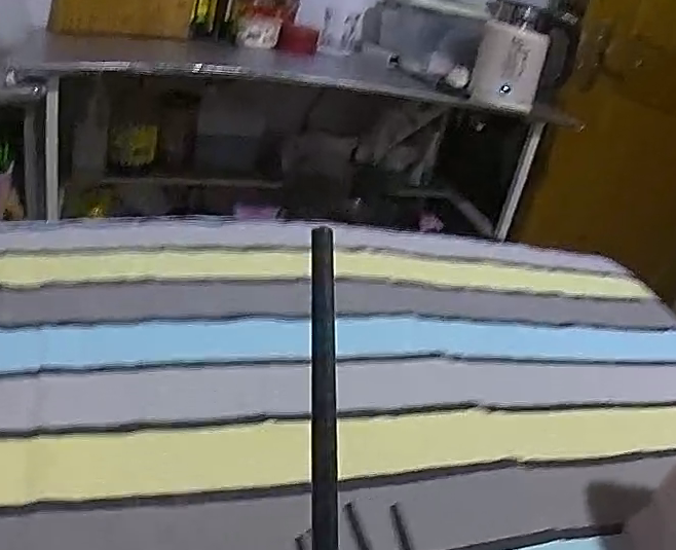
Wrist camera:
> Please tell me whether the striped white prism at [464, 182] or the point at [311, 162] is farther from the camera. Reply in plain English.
I'd need a view that shows the striped white prism, and this one doesn't.
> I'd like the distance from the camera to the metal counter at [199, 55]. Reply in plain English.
The camera is 3.9 ft from the metal counter at [199, 55].
